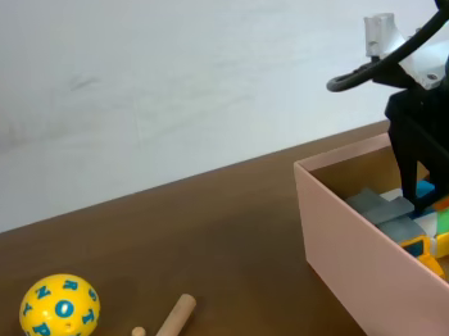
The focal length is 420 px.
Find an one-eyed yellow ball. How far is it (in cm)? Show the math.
Pixel: (62, 302)
Edges: (19, 312), (99, 312)
Size in the image = 99 − 19 = 80 px
True size ≈ 6.3 cm
Distance = focal length × true size / size in the image = 420 × 6.3 / 80 = 33.1 cm
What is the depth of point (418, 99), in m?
0.267
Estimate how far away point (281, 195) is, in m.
0.517
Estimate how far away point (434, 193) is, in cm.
30.8
